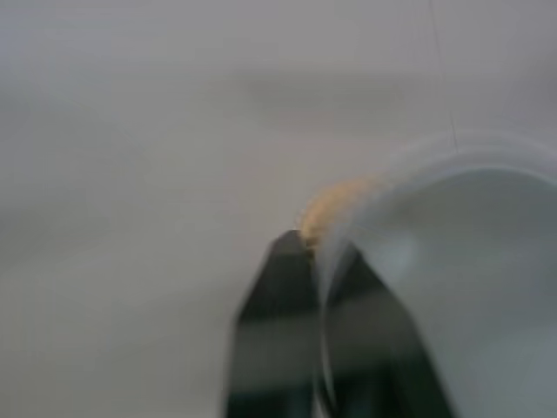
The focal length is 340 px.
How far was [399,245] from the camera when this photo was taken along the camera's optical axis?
0.103 meters

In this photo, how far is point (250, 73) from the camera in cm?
14.6

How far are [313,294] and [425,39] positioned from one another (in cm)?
16.5

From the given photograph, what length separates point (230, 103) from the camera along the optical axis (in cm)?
14.4

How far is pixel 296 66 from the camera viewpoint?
15.2 cm

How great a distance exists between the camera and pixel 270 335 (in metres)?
0.062

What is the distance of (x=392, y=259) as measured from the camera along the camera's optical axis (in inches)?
4.03

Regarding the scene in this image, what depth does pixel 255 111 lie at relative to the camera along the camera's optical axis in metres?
0.149

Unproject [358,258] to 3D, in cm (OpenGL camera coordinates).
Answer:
(1.8, -1.0, -7.2)

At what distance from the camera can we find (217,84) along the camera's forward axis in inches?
5.57

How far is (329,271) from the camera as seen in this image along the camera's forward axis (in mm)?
72

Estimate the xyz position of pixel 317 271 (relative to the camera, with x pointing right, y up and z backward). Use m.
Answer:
(0.009, -0.013, -0.072)

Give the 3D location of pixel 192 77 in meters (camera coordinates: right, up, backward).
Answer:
(-0.033, 0.053, -0.138)
